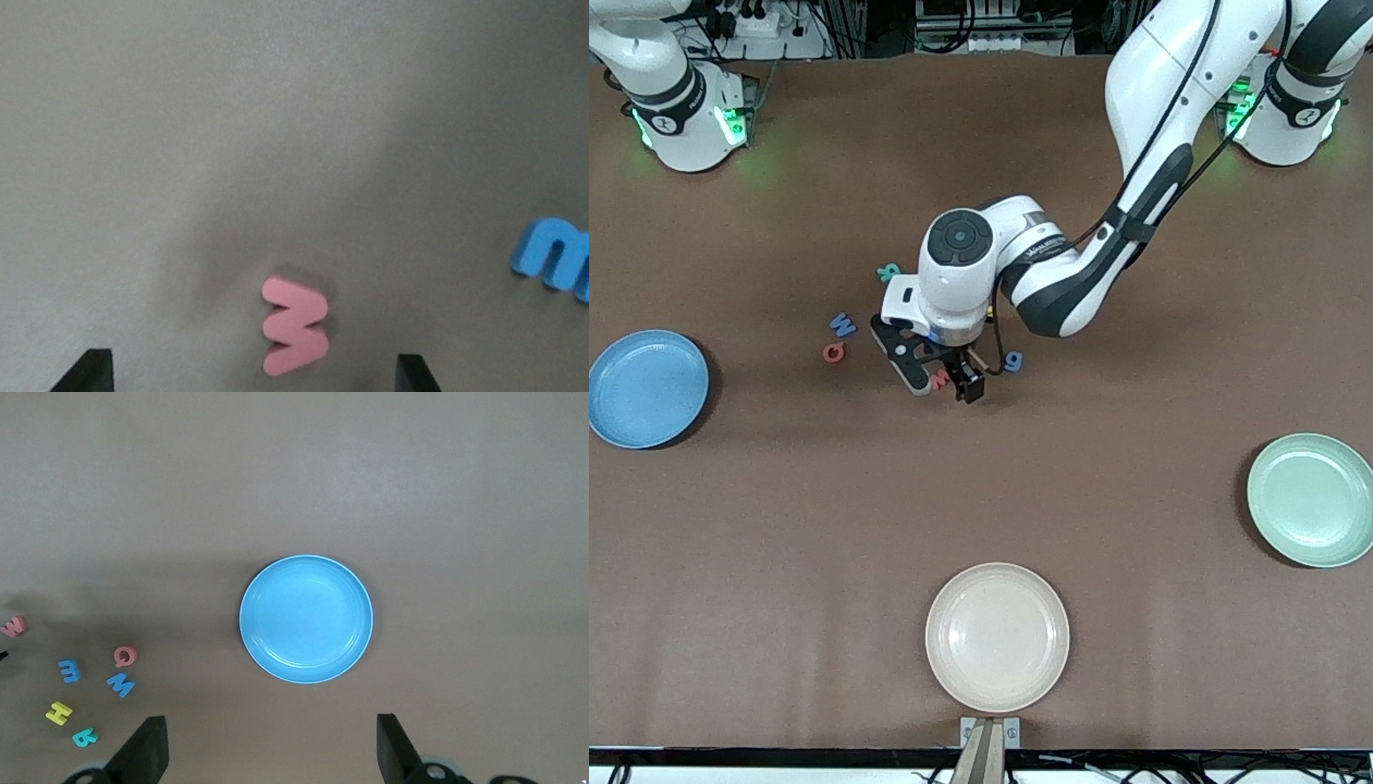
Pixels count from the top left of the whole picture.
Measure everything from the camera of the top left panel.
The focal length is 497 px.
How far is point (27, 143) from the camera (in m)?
0.189
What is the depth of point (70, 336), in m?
0.189
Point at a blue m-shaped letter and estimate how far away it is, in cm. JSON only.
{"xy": [570, 257], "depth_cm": 18.3}
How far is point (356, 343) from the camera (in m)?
0.191
